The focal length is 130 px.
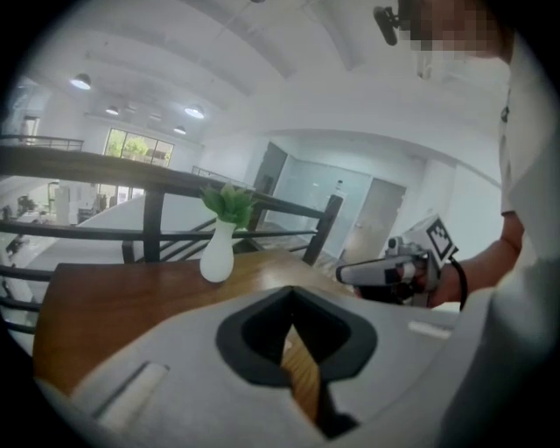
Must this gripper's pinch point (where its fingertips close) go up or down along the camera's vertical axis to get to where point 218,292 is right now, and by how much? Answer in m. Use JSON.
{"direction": "down", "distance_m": 0.155}

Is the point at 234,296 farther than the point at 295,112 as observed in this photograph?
No

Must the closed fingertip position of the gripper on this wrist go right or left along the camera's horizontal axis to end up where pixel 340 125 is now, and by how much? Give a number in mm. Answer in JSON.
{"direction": "right", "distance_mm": 746}

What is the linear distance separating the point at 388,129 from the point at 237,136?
346.7 centimetres

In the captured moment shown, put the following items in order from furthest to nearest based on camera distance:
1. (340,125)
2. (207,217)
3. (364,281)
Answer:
1. (207,217)
2. (340,125)
3. (364,281)

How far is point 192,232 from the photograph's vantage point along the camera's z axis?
1.568 feet

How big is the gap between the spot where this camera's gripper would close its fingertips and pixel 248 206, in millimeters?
295

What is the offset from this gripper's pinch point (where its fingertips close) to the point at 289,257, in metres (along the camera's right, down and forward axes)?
(0.007, 0.153, 0.641)

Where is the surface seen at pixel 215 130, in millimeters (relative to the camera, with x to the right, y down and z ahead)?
(-2681, -3466, 4056)

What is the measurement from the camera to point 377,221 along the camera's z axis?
2.927 metres

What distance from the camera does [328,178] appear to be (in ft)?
11.969

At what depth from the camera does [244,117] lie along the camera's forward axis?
295.9 cm

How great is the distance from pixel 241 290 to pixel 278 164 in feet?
13.462

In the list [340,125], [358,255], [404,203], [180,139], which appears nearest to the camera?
[340,125]

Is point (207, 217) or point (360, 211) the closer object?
point (207, 217)

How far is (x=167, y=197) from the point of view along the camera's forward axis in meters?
1.352

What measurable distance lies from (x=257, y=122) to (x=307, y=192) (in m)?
2.378

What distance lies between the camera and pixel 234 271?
1.510ft

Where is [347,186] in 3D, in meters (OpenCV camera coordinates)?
(1.659, -0.966, 3.343)

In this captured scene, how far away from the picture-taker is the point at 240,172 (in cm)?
333.3

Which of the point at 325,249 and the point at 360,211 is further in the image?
the point at 325,249

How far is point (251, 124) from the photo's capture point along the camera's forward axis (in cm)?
274.2

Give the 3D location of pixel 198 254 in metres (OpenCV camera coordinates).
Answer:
(-1.415, 0.512, 1.856)

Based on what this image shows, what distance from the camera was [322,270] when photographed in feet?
8.005

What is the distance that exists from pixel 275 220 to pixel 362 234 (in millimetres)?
2750

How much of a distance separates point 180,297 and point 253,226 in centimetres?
240.8

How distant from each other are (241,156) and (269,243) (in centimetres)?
250.9
